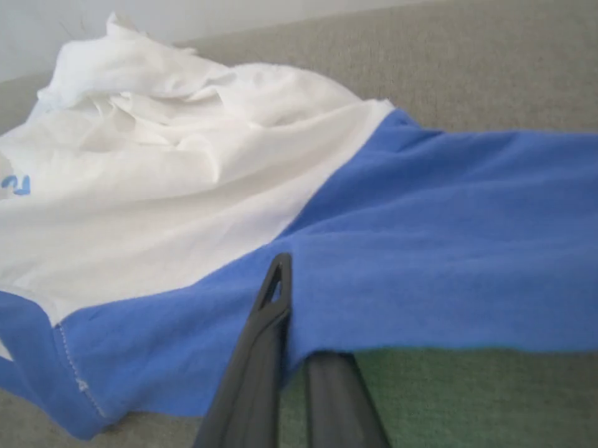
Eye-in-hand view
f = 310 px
the spot at (201, 206) camera depth	0.141 m.
estimated depth of the spot at (520, 53)	0.193 m.
camera depth of the spot at (420, 95)	0.185 m.
the spot at (174, 31) vs the spot at (522, 363) nearer	The spot at (522, 363).
Euclidean the spot at (174, 31)–the spot at (420, 95)	0.408 m.
dist the spot at (56, 289) to the spot at (201, 206)	0.077 m.
depth reading for the spot at (56, 289)	0.137 m.
